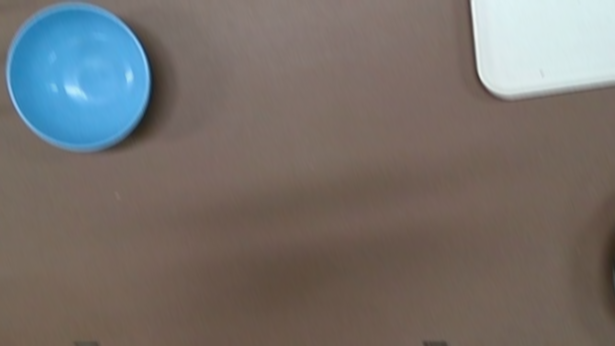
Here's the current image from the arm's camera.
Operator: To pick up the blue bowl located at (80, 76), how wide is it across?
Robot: 14.0cm.
